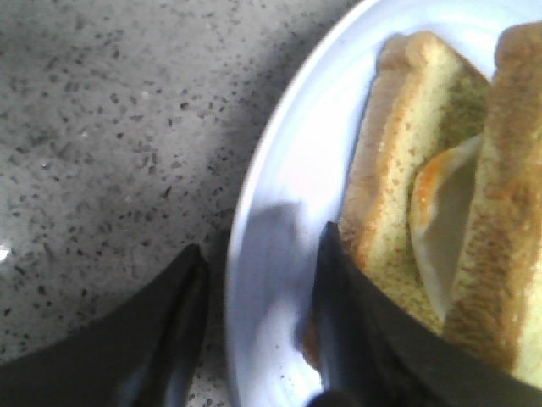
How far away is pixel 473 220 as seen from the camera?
116 millimetres

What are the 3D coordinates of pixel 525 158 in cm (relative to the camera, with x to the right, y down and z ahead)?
(6.8, -0.7, 11.2)

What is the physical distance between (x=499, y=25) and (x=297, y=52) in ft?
0.27

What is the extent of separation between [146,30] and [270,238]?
0.247 feet

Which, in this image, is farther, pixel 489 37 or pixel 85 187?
pixel 489 37

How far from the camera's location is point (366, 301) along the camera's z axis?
93mm

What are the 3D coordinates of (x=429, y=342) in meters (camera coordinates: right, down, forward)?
(0.029, 0.029, 0.077)

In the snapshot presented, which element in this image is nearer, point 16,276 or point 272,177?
point 16,276

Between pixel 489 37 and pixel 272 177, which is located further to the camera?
pixel 489 37

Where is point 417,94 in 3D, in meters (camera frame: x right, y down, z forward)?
(0.048, -0.030, 0.138)

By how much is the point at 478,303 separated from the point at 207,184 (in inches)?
3.31

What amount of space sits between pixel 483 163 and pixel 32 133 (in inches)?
4.95

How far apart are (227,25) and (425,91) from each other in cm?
6.9

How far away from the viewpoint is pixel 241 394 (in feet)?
0.38

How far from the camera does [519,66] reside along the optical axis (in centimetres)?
12.2

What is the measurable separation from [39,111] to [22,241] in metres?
0.04

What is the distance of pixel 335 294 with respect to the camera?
111 millimetres

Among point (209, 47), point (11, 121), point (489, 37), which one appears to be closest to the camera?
point (11, 121)

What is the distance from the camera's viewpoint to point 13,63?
0.364 feet

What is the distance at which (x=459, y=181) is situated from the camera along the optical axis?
135mm

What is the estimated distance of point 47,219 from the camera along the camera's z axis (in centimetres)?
11.5

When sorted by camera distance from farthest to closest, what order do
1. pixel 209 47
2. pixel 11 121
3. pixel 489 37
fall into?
pixel 489 37 → pixel 209 47 → pixel 11 121

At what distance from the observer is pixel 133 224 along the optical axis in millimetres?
125
